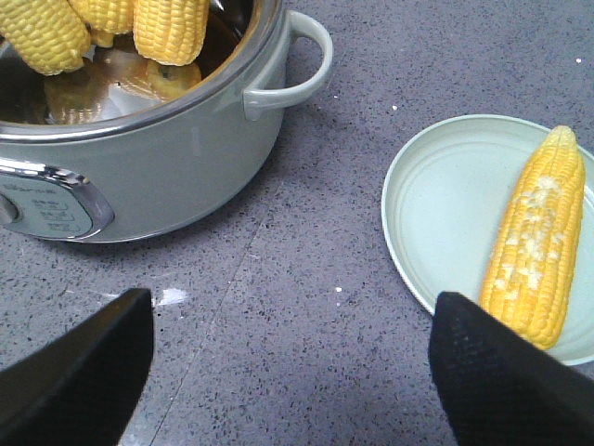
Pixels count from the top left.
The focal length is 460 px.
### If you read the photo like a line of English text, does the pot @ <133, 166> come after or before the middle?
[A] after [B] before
[B] before

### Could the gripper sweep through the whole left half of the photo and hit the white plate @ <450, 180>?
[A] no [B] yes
[A] no

